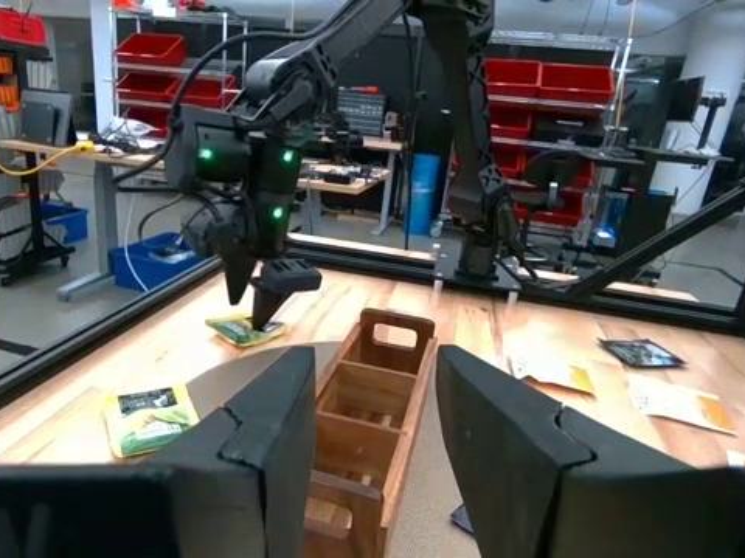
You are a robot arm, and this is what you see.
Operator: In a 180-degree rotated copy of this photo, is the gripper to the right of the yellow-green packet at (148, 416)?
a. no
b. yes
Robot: a
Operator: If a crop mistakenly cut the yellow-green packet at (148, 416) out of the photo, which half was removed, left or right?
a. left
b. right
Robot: a
